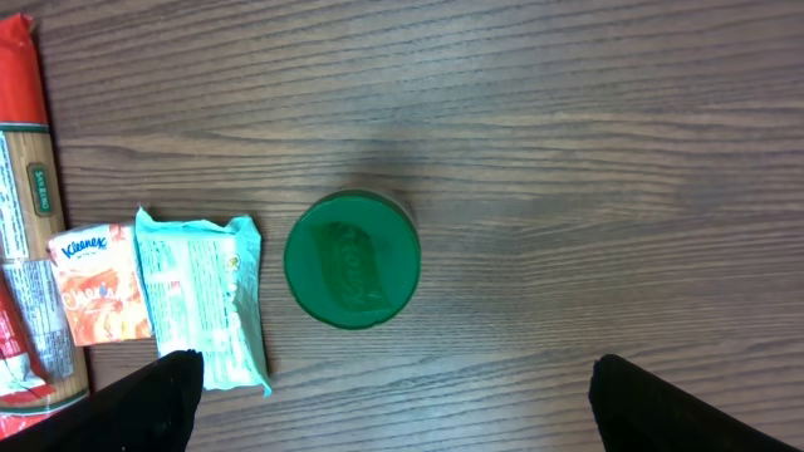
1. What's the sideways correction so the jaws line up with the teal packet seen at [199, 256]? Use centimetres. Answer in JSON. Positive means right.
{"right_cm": -12.4}
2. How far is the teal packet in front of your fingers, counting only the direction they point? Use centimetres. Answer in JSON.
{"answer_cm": 14.6}
